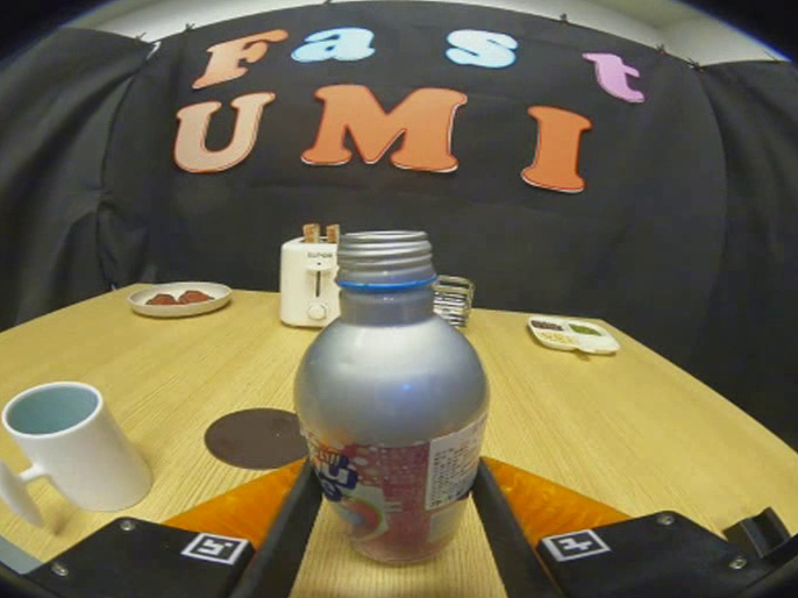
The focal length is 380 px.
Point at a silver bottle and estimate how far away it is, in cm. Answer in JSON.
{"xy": [391, 388], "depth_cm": 10.3}
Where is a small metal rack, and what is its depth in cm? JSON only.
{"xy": [454, 300], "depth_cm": 63.3}
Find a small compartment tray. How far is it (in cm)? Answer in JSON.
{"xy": [572, 335], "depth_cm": 61.2}
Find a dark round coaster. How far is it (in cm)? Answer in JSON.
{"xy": [256, 438], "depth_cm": 30.0}
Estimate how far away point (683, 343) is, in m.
0.77
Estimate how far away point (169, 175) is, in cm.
88.8
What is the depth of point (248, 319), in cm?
65.9
